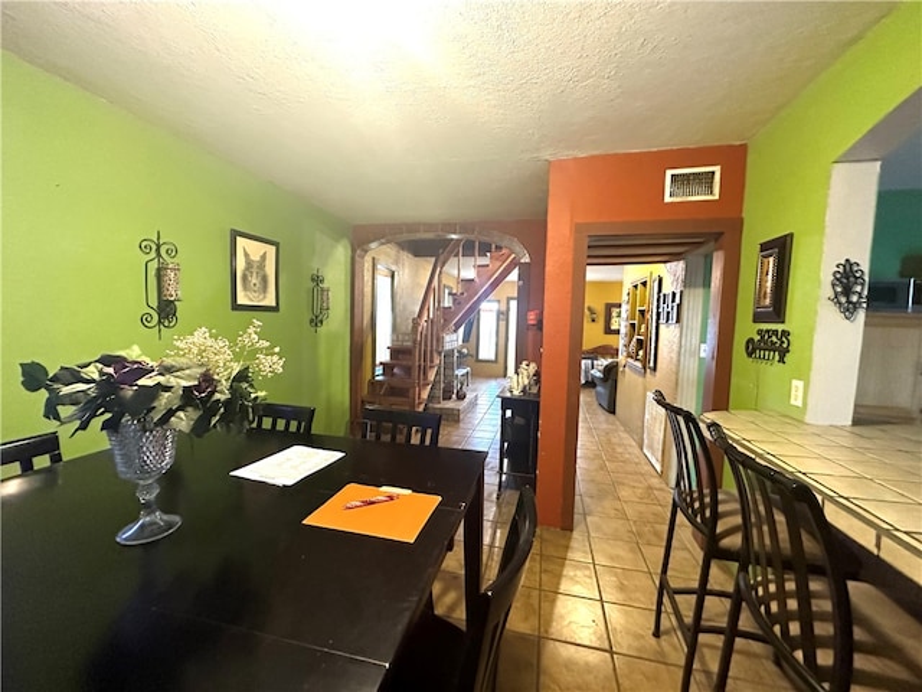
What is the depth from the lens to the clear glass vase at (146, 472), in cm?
98.5
